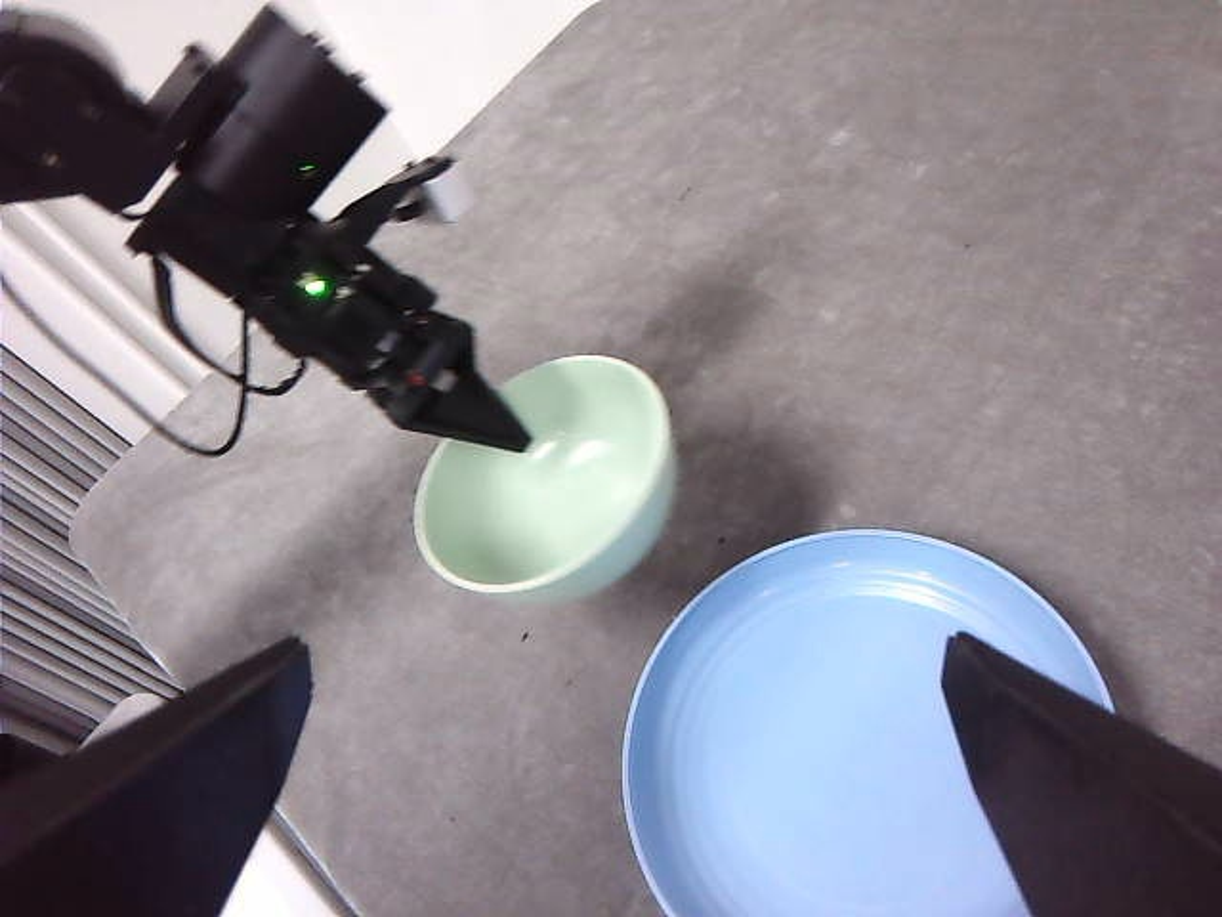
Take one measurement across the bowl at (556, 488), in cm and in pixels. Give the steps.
Real size ~ 13.2 cm
Edge pixels: (452, 584), (658, 390)
Size in pixels = sqrt((658 - 452)**2 + (584 - 390)**2) = 283 px
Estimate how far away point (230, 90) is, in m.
0.327
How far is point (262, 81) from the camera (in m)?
0.326
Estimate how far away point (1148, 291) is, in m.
0.454
